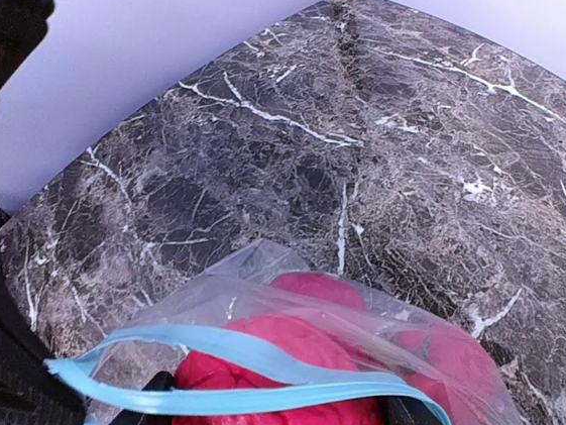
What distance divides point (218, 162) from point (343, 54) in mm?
218

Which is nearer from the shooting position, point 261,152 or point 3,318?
point 3,318

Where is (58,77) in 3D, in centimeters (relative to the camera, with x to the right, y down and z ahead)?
(-30.2, -18.4, 37.4)

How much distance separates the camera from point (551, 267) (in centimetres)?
21.7

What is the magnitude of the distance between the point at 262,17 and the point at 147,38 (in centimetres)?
18.8

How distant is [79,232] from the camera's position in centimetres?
34.5

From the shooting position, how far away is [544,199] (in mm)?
247

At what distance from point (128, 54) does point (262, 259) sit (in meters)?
0.35

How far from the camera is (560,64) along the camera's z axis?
330mm

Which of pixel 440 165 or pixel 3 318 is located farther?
pixel 440 165

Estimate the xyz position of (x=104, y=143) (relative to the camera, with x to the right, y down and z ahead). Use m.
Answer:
(-0.244, -0.095, 0.424)

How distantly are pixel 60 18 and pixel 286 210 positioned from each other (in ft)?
1.25

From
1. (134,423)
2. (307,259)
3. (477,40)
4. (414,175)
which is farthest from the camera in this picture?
(477,40)

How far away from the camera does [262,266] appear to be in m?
0.28

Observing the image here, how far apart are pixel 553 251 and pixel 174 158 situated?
384mm

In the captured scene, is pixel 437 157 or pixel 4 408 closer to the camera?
pixel 4 408

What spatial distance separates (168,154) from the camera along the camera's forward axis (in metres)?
0.38

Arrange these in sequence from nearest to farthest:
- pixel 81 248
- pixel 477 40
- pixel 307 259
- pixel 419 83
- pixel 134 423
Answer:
pixel 134 423 < pixel 307 259 < pixel 81 248 < pixel 419 83 < pixel 477 40

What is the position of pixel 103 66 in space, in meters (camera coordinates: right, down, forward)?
(-0.245, -0.201, 0.401)

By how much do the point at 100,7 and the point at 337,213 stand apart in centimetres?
40.2

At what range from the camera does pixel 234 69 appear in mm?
444

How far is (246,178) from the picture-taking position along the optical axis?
33.0 centimetres

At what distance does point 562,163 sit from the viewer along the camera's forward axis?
0.26 m
